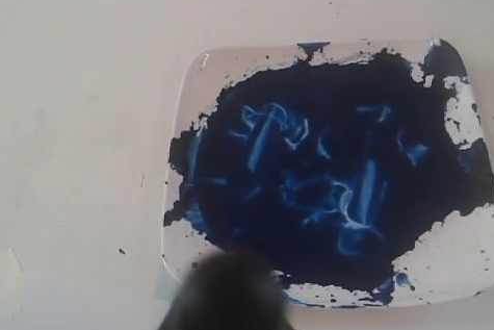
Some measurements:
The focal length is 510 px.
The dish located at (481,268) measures 24.5 cm across.
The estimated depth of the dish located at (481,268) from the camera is 34.0 cm.
